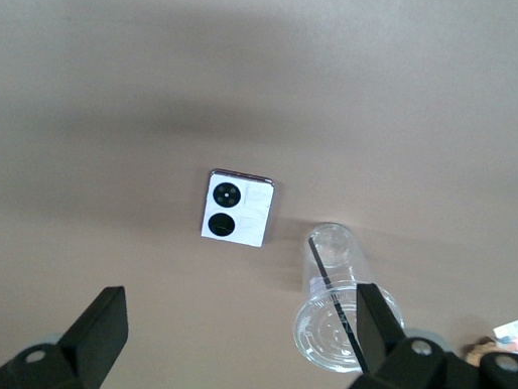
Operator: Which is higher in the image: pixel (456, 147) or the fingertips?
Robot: Pixel (456, 147) is higher in the image.
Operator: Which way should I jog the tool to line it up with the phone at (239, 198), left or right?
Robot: Looks like left.
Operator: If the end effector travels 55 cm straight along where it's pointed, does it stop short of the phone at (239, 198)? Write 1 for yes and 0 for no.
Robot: 0
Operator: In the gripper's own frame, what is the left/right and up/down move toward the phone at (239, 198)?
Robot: Go 1.8 cm to the left and 2.8 cm down.
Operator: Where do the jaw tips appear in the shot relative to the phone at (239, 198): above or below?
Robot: The jaw tips appear below the phone at (239, 198) in the shot.
